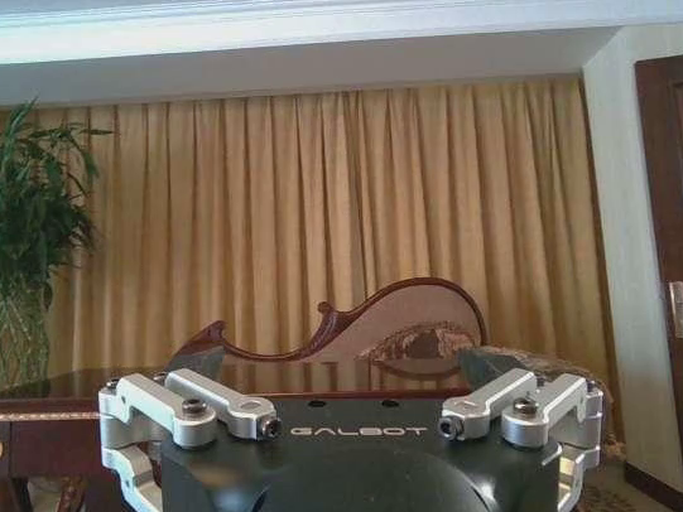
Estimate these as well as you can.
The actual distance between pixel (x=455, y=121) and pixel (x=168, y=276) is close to 207 centimeters.
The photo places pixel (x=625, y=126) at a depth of 241 centimeters.
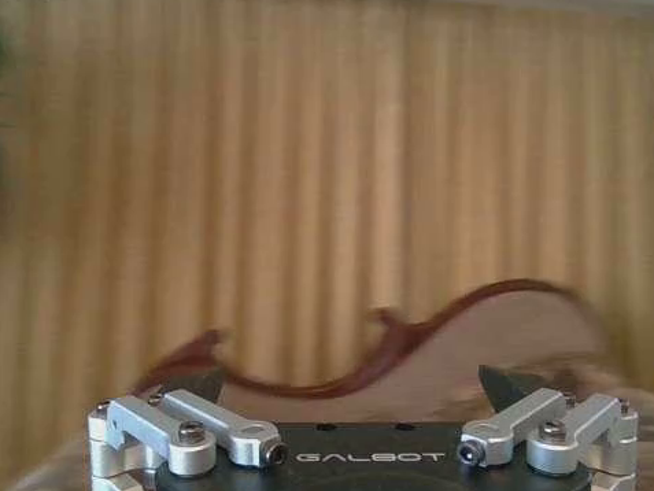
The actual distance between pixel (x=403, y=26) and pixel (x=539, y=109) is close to 56 centimeters.
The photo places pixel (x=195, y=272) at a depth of 172 centimeters.
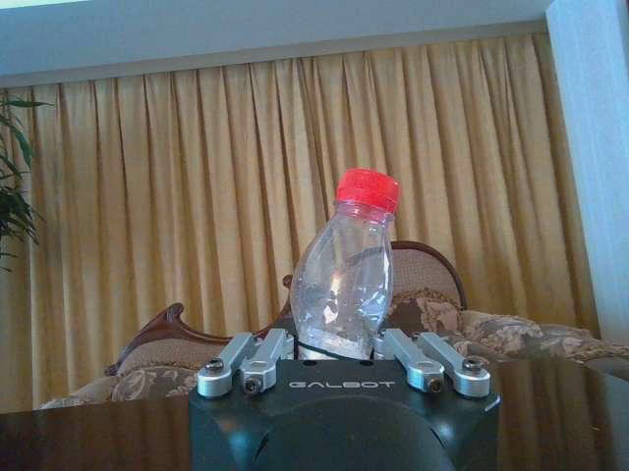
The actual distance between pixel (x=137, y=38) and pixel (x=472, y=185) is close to 205 centimeters.
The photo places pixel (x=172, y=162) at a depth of 237 centimeters.
